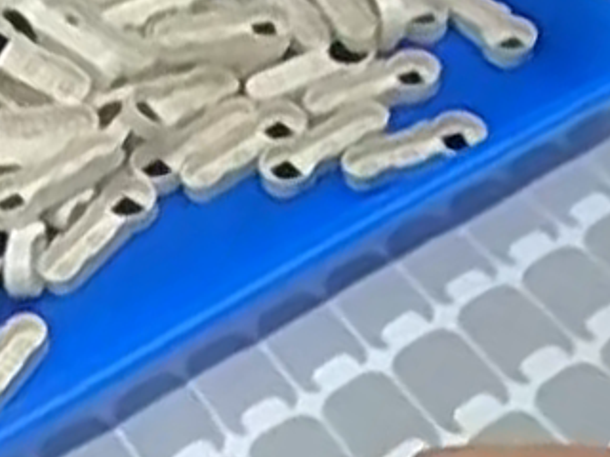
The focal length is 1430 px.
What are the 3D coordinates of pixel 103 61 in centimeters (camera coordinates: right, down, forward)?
(-7.1, -5.9, 50.5)

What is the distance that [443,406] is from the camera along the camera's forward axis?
1.432 ft

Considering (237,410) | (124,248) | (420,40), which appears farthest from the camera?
(420,40)

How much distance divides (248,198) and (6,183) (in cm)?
8.3

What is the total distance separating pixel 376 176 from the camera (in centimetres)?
49.2

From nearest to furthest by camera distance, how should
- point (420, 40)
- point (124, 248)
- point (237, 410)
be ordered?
point (237, 410) → point (124, 248) → point (420, 40)

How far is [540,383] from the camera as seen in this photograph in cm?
43.9

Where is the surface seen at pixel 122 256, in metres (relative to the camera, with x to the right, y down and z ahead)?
(-0.061, 0.009, 0.480)

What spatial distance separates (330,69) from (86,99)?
0.09 metres

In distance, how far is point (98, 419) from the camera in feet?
1.44

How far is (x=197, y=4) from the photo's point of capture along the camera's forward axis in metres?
0.54

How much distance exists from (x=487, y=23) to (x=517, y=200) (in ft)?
0.28

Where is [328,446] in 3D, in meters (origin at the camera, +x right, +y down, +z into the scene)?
(0.007, 0.065, 0.429)

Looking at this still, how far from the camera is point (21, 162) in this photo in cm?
48.3

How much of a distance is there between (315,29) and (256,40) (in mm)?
22

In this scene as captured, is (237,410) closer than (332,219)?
Yes

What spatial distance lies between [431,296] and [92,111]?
0.14 m

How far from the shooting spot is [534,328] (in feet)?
1.48

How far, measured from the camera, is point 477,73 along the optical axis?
20.61 inches

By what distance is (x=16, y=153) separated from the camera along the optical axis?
483 mm

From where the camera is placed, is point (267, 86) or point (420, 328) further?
point (267, 86)

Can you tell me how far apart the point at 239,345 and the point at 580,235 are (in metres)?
0.12

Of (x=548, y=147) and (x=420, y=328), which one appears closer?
(x=420, y=328)
